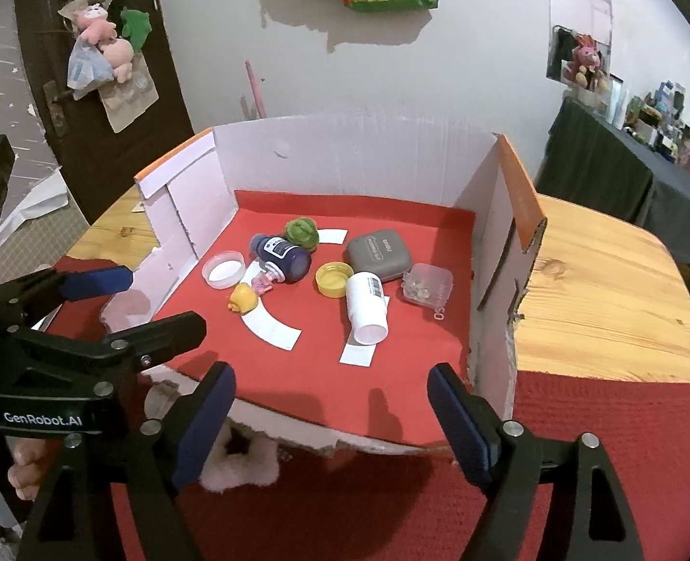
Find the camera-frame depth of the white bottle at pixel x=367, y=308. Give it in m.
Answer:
roughly 0.19 m
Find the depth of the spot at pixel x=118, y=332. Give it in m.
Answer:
roughly 0.09 m
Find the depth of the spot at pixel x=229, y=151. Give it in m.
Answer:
roughly 0.27 m
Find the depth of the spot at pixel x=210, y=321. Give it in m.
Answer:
roughly 0.22 m
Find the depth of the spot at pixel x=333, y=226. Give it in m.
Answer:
roughly 0.29 m
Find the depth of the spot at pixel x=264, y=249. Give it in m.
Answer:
roughly 0.24 m
